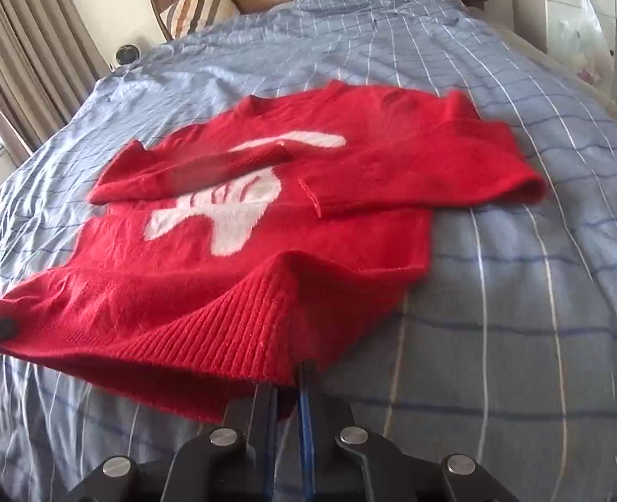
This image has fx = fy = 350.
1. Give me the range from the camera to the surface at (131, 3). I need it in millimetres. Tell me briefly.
Somewhere near 1619 mm.
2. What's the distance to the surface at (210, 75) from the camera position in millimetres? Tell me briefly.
I'd estimate 791 mm.
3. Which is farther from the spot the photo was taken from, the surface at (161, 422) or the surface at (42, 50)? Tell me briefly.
the surface at (42, 50)
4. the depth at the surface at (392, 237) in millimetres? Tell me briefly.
Close to 232 mm.
